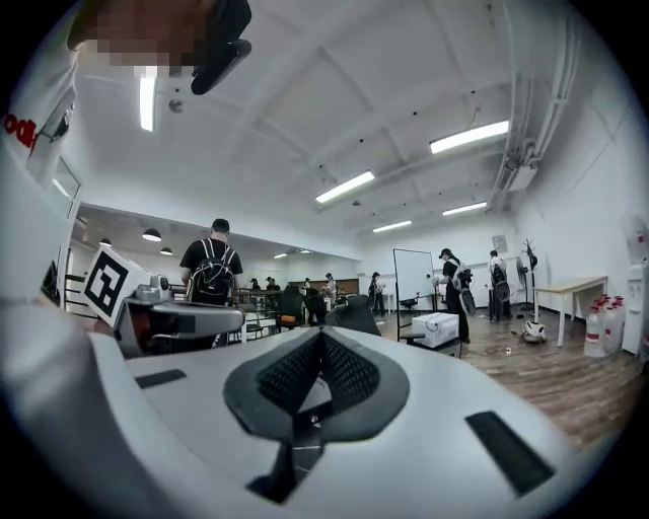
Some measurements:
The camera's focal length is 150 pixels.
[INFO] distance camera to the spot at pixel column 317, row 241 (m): 4.66
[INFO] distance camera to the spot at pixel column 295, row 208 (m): 4.22
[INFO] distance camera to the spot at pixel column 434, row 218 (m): 4.32
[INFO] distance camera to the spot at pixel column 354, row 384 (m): 0.07
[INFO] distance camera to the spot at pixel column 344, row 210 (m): 4.77
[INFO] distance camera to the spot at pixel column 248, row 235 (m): 3.22
